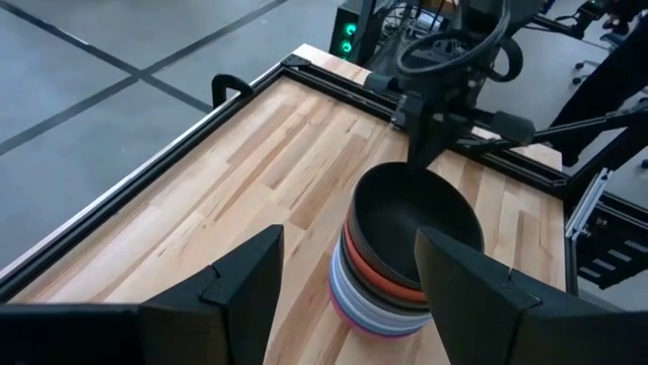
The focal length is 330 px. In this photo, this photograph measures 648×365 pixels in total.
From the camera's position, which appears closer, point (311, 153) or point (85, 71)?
point (311, 153)

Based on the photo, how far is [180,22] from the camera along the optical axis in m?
2.703

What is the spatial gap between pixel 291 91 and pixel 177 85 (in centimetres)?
168.0

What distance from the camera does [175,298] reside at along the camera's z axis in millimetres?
61

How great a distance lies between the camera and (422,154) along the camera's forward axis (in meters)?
0.387

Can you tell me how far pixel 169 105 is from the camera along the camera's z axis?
2039mm

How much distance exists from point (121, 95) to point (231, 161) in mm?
1820

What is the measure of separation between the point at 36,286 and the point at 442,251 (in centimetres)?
55.3

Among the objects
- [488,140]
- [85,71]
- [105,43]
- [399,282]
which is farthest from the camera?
[105,43]

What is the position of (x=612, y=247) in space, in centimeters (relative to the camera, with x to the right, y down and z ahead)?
(67.1, 15.2, 75.1)

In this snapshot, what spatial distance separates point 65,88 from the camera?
1.973 meters

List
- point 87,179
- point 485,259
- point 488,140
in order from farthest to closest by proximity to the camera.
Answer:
point 87,179
point 488,140
point 485,259

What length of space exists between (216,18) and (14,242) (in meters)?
2.279

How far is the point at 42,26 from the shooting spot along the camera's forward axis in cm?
232.7

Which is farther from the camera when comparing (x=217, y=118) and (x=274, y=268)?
(x=217, y=118)

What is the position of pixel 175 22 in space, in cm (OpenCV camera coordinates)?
(-121.5, -131.1, 269.0)

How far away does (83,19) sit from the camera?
97.47 inches

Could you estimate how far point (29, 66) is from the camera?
2.040m

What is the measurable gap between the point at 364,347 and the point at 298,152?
0.389 metres

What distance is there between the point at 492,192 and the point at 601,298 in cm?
154.3

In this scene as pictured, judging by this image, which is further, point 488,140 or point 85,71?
point 85,71

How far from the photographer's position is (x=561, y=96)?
2951 millimetres

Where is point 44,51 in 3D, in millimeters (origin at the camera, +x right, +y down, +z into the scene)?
(-1848, -867, 2164)
